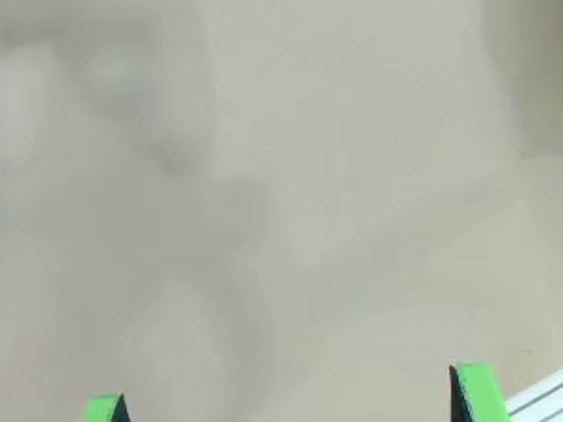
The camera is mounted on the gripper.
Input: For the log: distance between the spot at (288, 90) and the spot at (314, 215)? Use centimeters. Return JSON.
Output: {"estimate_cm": 7.3}
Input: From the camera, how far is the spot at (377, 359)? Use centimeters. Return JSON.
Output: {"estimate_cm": 42.1}
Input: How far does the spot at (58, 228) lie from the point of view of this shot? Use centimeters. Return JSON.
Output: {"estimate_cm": 35.3}
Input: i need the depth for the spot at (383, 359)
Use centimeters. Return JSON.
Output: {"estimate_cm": 42.2}
